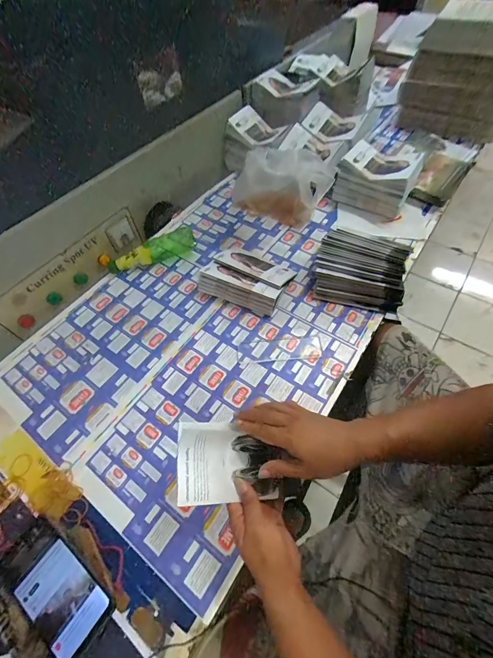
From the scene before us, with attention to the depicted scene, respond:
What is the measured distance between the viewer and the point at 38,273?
0.660 meters

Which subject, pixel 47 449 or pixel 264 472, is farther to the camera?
pixel 47 449

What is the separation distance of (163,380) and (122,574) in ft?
0.946

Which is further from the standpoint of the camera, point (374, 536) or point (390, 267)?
point (390, 267)

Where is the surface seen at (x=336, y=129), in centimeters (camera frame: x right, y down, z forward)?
(27.0, -59.9, 89.7)

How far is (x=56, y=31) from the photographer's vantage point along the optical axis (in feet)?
1.782

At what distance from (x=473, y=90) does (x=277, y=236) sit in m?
0.773

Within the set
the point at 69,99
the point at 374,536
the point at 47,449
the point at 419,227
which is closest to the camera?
the point at 374,536

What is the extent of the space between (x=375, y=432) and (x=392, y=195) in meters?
0.644

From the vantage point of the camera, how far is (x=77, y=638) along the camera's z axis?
0.344 m

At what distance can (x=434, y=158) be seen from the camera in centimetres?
83.0

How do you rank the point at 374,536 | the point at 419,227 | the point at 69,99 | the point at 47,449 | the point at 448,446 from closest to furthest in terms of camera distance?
the point at 448,446, the point at 374,536, the point at 47,449, the point at 69,99, the point at 419,227

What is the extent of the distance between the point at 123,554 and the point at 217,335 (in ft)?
1.263

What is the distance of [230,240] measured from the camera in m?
0.776

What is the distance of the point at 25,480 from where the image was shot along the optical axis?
0.489m

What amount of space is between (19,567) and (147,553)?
0.526 ft

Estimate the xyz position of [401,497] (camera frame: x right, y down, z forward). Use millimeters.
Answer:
(217, 236, 418)

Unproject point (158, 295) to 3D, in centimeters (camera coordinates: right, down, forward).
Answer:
(-20.4, -7.7, 69.3)

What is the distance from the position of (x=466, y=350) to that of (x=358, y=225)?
0.987 metres

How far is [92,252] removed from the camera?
74.1 cm

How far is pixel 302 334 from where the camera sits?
613mm

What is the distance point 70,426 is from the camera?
533 mm

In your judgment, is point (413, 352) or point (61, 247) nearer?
point (413, 352)
